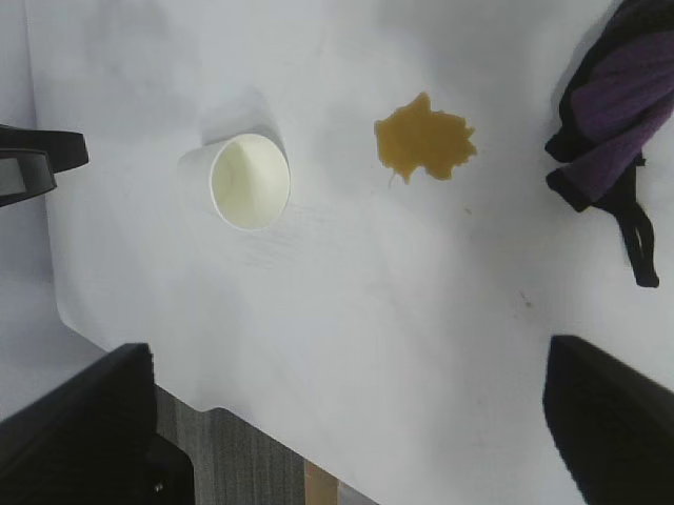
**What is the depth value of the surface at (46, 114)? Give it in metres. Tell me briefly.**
Close to 0.698 m.

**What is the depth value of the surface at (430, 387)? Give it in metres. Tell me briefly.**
Close to 0.348 m.

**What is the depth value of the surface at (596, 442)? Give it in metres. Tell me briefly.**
Close to 0.101 m.

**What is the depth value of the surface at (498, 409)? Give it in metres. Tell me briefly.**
Close to 0.318 m.

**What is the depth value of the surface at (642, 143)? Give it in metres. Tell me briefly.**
Close to 0.233 m.

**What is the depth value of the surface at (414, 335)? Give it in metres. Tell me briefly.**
Close to 0.352 m.

